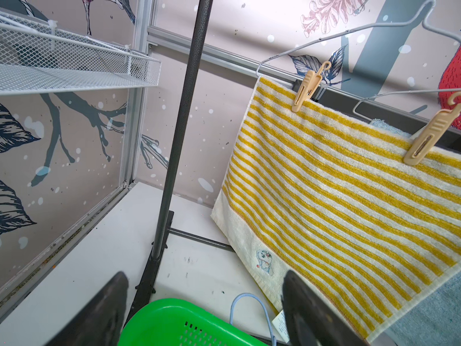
Lateral offset, tool tip to the clothespin at x=430, y=131? Answer: right by 9in
Based on this wrist cam shot, is the striped towel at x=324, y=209 left of where the TCP is now? Yes or no? Answer: no
Forward gap along the tool axis between gripper tips and the striped towel? Answer: 7in
If I want the jaws centered on the clothespin at x=430, y=131 vertically in the wrist view, how far up or down do I go? Answer: up by 1in
